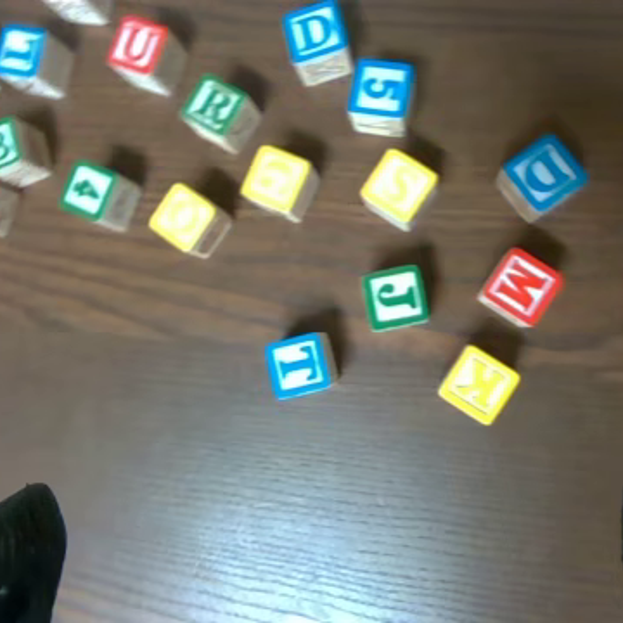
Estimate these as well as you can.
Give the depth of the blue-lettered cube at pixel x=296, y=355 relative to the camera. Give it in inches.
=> 11.7 in
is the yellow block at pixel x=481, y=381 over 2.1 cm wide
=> Yes
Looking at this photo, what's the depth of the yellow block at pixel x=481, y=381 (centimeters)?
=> 28.2 cm
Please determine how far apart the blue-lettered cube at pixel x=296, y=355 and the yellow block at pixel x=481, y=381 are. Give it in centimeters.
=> 9.6 cm
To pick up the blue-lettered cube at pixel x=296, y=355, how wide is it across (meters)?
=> 0.035 m
